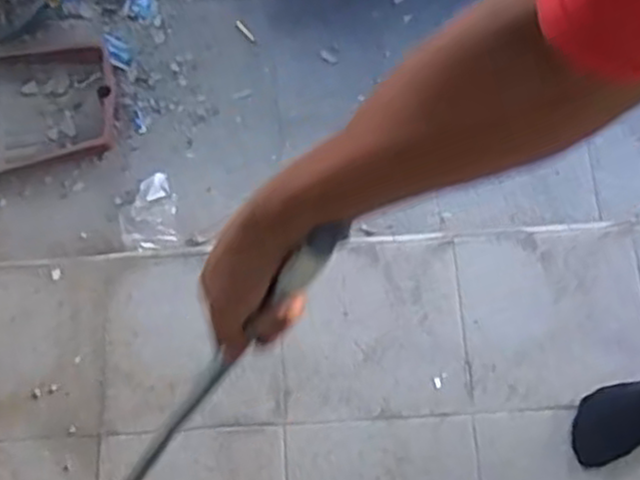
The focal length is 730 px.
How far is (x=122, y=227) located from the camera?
1.395 m

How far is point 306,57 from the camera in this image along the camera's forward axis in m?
1.540

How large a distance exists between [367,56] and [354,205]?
44.17 inches

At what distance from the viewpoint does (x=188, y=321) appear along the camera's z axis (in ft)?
3.947

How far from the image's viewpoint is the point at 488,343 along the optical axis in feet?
3.873

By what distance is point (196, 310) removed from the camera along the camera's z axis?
120.5 cm

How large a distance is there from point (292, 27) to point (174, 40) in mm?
250

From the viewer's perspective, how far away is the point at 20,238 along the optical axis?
55.08 inches

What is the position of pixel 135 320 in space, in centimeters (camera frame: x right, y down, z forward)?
(-31.1, 13.9, 121.9)

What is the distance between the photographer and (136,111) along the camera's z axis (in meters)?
1.519

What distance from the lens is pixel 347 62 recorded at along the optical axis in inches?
60.02

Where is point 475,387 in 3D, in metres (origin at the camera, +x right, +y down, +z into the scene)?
(0.250, 0.239, 1.155)

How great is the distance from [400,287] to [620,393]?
38.3cm

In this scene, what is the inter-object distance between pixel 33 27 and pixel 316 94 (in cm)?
61.9

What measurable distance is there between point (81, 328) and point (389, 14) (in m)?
0.905

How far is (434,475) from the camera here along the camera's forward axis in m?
1.103

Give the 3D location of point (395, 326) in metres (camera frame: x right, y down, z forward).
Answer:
(0.125, 0.147, 1.200)
